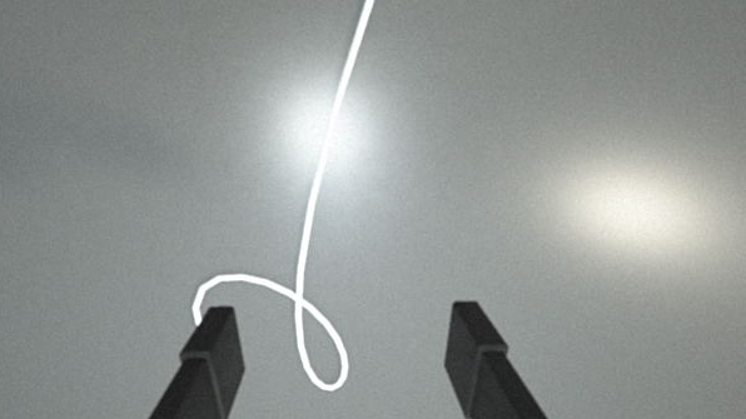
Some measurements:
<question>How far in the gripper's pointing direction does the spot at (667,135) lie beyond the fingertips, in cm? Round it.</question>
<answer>Approximately 11 cm.</answer>
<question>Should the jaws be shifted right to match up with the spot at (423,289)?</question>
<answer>Yes.</answer>
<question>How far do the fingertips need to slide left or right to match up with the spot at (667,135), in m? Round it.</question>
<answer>Right 0.19 m.</answer>
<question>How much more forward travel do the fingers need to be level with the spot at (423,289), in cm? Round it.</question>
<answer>Approximately 11 cm.</answer>
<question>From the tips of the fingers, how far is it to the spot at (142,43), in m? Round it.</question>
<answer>Approximately 0.18 m.</answer>
